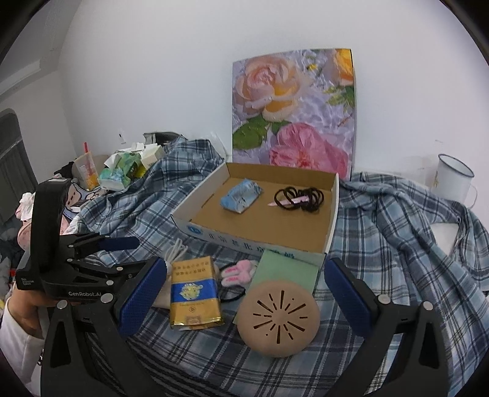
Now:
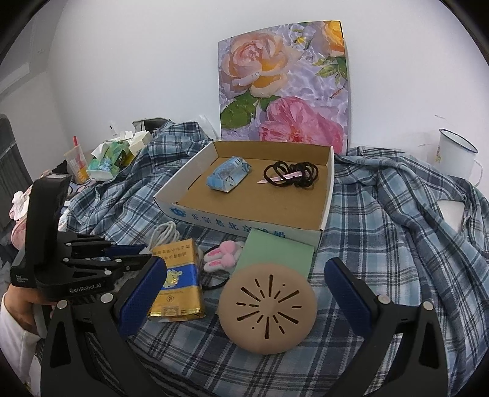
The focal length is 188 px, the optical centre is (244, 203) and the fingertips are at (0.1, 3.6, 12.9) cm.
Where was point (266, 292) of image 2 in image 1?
[278, 305]
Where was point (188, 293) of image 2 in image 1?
[209, 305]
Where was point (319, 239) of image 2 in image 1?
[323, 260]
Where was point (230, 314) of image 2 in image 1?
[247, 323]
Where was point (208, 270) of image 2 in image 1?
[225, 285]
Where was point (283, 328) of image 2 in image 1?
[292, 334]
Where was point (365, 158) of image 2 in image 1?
[367, 184]
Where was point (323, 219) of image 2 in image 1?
[327, 241]
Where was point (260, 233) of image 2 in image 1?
[272, 253]
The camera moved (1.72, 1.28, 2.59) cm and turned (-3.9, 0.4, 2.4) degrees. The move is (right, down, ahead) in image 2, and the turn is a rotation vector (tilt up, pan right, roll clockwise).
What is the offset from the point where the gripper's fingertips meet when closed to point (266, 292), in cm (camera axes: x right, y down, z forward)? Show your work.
In image 1: (278, 305)
Lens distortion: too large to triangulate
Depth by eye: about 13.9 cm
Right of the camera: about 1.8 cm
Down from the camera: about 7.2 cm
Offset = (right, down, depth) - fingertips = (1.8, 7.2, 13.9) - (0.1, 3.6, 12.9) = (1.7, 3.6, 1.0) cm
If I closed now, would that point be between the fingertips? no
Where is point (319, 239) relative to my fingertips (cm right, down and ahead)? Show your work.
In image 1: (323, 260)
Lens distortion: small
Without the rotation = (323, 260) rotated by (3.9, -0.4, -2.4) degrees = (322, 243)
Shift in y = 243 - 239 = 4 px, too small to triangulate
Depth by eye: about 17.4 cm
Right of the camera: about 7.5 cm
Down from the camera: about 3.6 cm
Offset = (right, down, depth) - fingertips = (7.5, 3.6, 17.4) - (0.1, 3.6, 12.9) = (7.4, 0.0, 4.5) cm
If I closed now, would that point be between the fingertips? no
